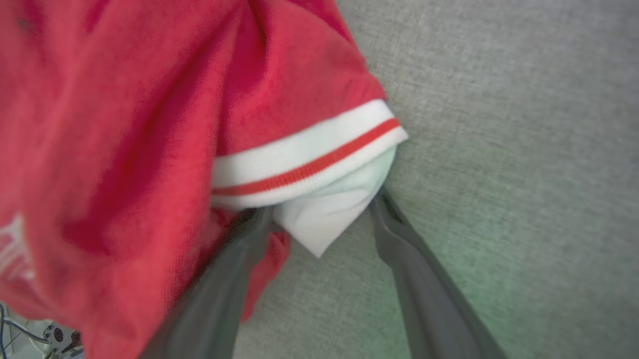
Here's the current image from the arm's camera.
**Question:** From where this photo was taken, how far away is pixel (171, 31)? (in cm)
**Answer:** 7.1 centimetres

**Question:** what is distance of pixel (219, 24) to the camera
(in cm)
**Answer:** 7.7 centimetres

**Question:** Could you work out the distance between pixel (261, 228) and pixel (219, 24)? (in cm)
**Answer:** 6.7 centimetres

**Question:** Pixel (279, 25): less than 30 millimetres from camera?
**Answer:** nope

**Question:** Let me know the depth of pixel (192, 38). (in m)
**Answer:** 0.073 metres

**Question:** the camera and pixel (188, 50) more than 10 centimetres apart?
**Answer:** nope

